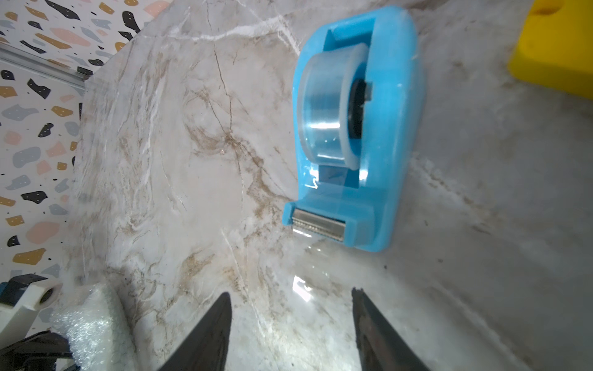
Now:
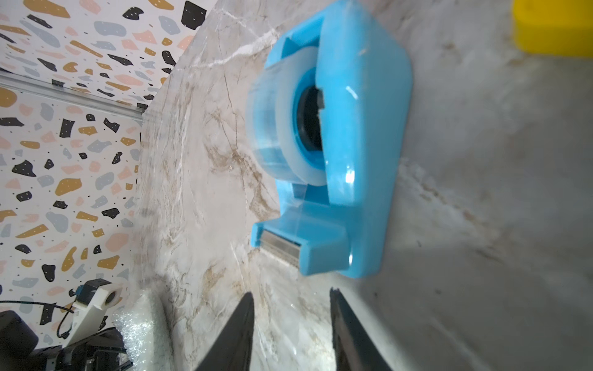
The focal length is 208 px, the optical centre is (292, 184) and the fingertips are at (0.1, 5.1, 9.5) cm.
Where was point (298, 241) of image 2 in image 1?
[340, 218]
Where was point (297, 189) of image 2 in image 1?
[322, 174]
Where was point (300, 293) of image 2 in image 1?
[306, 272]
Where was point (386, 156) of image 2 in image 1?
[406, 149]
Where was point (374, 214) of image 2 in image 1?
[393, 197]
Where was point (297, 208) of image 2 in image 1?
[322, 190]
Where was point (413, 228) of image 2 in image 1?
[421, 210]
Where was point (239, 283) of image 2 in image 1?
[232, 268]
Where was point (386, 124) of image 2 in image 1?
[413, 120]
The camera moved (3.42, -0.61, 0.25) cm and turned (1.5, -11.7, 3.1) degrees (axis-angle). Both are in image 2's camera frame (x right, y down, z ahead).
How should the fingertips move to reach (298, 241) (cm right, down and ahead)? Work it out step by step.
Match in image 1: (340, 218)
Lens distortion: small
With the camera's turn undone = (340, 218) rotated by (-1.5, 11.7, -3.1) degrees = (390, 222)
Shift in x = 390 - 298 = 92 px
Pixels from centre = 390 - 292 = 98 px
Depth = (focal length * move right - pixels from centre * move ahead) / shift = (208 * 3.42 - 98 * 0.25) / 92 = (711.36 - 24.5) / 92 = 686.86 / 92 = 7.5 cm
Right of the camera = (x - centre x) * depth / focal length = (298 - 292) * 7.5 / 208 = 0.2 cm
Down from the camera = (y - centre y) * depth / focal length = (241 - 184) * 7.5 / 208 = 2.1 cm
Offset = (right, down, depth) - fingertips = (0.2, 2.1, 7.5) - (0.1, 5.1, 9.5) = (0.1, -3.0, -2.0) cm
Between the fingers? no
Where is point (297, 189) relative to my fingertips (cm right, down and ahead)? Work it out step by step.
Match in image 1: (322, 174)
Lens distortion: small
With the camera's turn undone = (322, 174) rotated by (-1.5, 11.7, -3.1) degrees = (367, 176)
Shift in x = 367 - 297 = 70 px
Pixels from centre = 367 - 292 = 75 px
Depth = (focal length * move right - pixels from centre * move ahead) / shift = (208 * 3.42 - 75 * 0.25) / 70 = (711.36 - 18.75) / 70 = 692.61 / 70 = 9.9 cm
Right of the camera = (x - centre x) * depth / focal length = (297 - 292) * 9.9 / 208 = 0.2 cm
Down from the camera = (y - centre y) * depth / focal length = (189 - 184) * 9.9 / 208 = 0.2 cm
Offset = (right, down, depth) - fingertips = (0.2, 0.2, 9.9) - (0.1, 5.1, 9.5) = (0.1, -4.9, 0.4) cm
Between the fingers? no
